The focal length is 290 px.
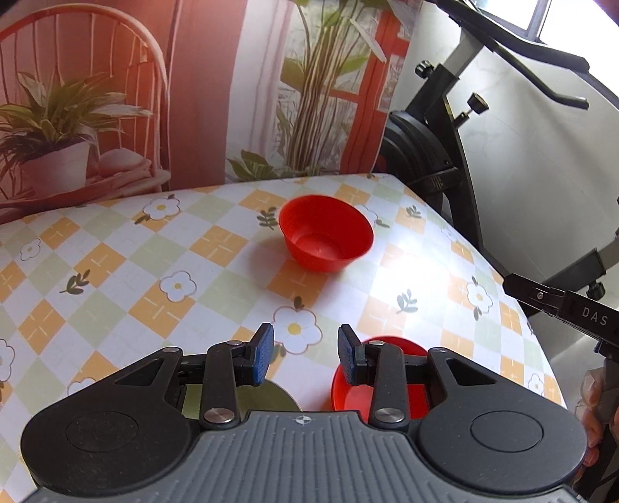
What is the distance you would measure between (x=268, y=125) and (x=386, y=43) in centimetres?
32.2

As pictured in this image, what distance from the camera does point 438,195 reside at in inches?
27.79

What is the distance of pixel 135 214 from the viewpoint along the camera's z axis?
362 millimetres

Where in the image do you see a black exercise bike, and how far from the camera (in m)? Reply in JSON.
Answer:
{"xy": [437, 155], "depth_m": 0.649}

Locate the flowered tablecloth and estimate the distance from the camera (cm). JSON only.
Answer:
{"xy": [116, 271], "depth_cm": 29.5}

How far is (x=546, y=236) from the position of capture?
679 millimetres

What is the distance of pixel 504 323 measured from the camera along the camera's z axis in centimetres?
36.9

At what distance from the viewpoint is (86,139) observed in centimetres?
34.7

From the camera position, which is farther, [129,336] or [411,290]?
[411,290]

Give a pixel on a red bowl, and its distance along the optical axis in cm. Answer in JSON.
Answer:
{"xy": [346, 399], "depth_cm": 25.2}

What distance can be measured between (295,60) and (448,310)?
493mm

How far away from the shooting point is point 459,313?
0.362 metres

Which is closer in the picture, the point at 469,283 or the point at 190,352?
the point at 190,352

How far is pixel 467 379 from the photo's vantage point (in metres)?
0.074

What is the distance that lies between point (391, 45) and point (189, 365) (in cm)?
68.0

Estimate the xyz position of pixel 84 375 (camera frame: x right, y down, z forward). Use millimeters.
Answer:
(-217, 113, 209)

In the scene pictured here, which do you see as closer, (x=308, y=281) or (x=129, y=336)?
(x=129, y=336)

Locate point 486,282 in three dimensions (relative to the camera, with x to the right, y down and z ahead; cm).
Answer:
(31.2, 3.7, 42.3)

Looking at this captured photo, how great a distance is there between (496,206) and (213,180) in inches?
34.37

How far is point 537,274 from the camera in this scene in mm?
733

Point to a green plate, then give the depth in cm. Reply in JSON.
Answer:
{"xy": [281, 397], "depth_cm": 20.3}
